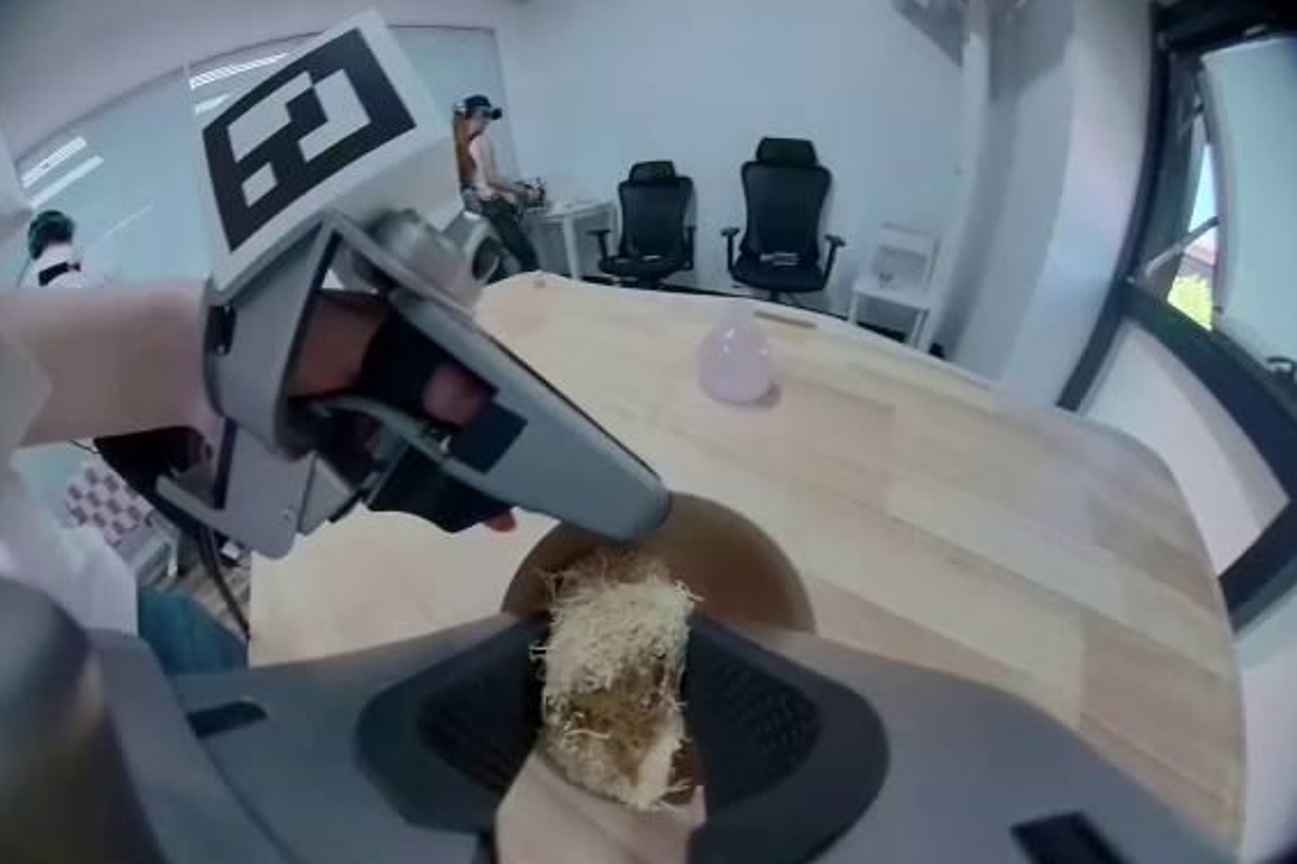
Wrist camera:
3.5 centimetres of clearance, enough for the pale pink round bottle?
No

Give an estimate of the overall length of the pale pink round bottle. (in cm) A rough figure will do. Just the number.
10

